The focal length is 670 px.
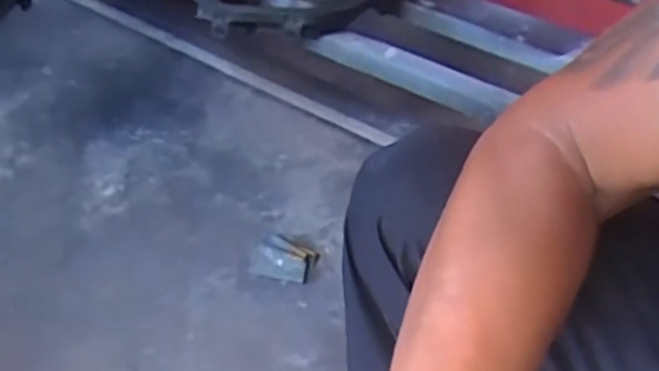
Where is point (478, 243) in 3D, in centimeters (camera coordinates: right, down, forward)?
(6.8, 2.7, 30.6)

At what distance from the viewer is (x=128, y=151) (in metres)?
1.075

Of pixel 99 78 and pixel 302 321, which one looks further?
pixel 99 78

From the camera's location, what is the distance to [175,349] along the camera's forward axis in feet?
2.784

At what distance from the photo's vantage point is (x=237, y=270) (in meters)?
0.915

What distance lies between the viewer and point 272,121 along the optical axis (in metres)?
1.094

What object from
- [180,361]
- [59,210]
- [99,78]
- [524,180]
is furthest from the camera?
[99,78]

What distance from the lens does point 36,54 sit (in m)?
1.201

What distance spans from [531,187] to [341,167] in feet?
2.411

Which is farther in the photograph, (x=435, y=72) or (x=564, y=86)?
(x=435, y=72)

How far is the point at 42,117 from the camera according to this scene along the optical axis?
3.676ft

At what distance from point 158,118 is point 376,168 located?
762mm

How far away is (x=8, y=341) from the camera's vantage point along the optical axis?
33.82 inches

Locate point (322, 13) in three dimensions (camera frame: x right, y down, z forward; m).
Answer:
(-0.007, -0.174, 0.678)

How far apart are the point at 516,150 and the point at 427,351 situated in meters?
0.109

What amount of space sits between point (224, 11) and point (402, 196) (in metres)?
0.348

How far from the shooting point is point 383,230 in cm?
41.7

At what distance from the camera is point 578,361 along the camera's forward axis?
1.358 ft

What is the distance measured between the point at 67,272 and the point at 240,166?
29.3cm

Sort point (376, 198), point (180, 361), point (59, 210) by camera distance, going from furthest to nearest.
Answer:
point (59, 210), point (180, 361), point (376, 198)

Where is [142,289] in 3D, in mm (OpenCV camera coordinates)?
(-254, 141, 911)

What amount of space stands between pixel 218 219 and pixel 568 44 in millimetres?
535

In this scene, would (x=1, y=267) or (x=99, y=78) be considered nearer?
(x=1, y=267)
